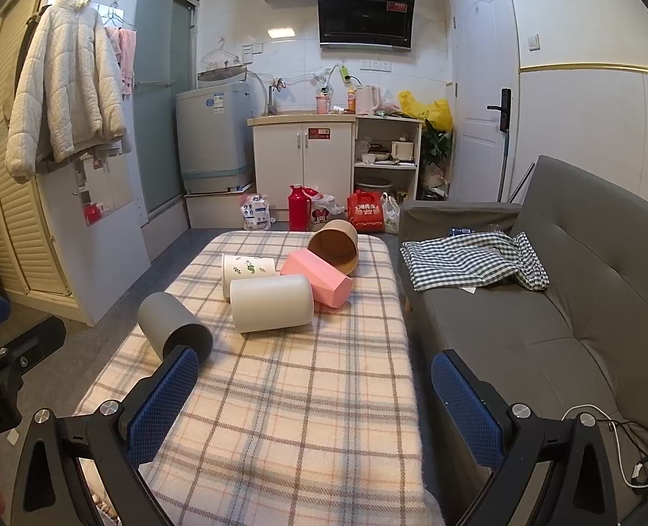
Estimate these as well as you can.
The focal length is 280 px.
farthest of pixel 134,398 and pixel 183,396 - pixel 183,396
range to pixel 185,159 - 1804 mm
estimated depth of pixel 187,437 - 220 mm
pixel 396,94 distance from viewpoint - 1922 mm
